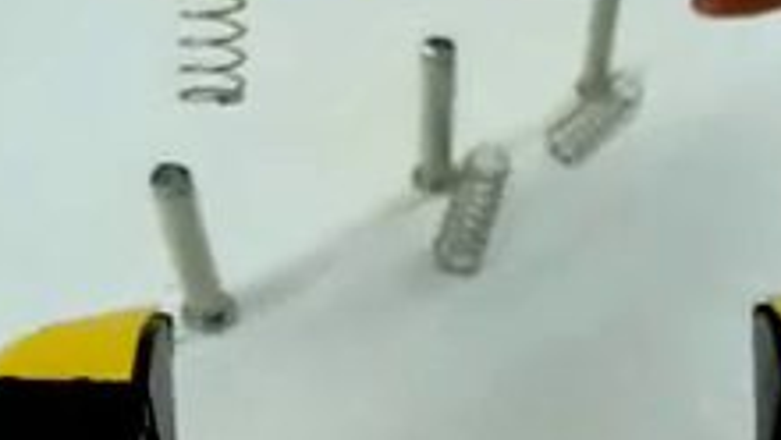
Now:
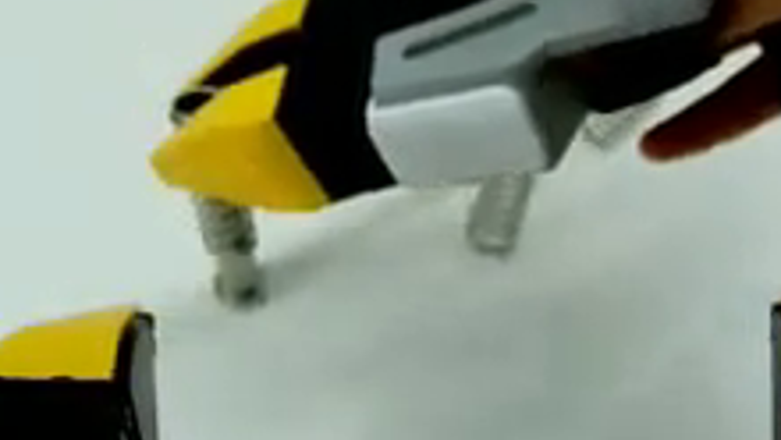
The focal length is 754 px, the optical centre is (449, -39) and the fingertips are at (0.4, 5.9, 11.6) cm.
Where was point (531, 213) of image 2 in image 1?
[500, 230]
